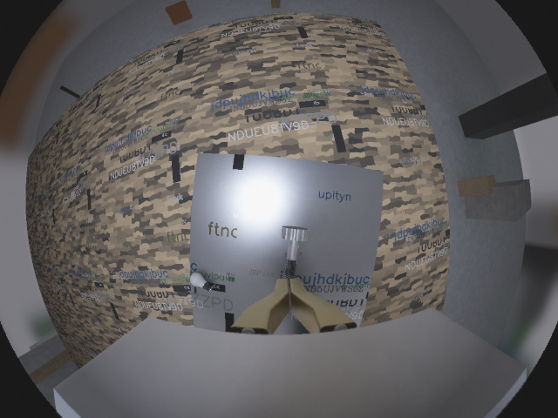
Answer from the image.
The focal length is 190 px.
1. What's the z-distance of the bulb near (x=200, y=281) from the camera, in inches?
Around 10.3 inches.
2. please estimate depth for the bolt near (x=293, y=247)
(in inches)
Around 10.0 inches.
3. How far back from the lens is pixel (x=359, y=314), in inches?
Around 11.2 inches.
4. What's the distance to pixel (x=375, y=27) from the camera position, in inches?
Around 11.0 inches.
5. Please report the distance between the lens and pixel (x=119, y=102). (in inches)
Around 10.9 inches.
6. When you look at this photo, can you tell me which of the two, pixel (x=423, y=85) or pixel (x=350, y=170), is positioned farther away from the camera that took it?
Pixel (x=423, y=85).
